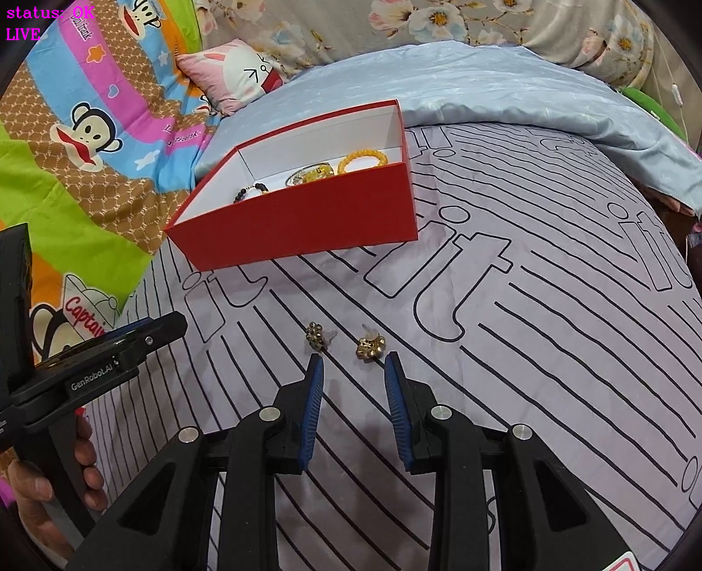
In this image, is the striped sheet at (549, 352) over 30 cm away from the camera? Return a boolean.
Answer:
false
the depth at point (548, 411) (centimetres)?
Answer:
10.6 cm
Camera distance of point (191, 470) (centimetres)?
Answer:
5.1 cm
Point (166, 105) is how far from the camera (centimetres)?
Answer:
50.5 cm
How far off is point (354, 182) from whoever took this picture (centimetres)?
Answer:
16.3 cm
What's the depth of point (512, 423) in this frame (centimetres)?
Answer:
11.1 cm
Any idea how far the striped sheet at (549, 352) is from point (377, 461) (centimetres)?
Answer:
11.3 cm
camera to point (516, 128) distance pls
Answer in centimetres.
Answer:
27.7 cm
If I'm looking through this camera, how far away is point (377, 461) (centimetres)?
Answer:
12.2 cm
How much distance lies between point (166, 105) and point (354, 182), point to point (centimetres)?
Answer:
80.4 cm
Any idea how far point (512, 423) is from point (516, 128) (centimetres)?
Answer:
37.3 cm
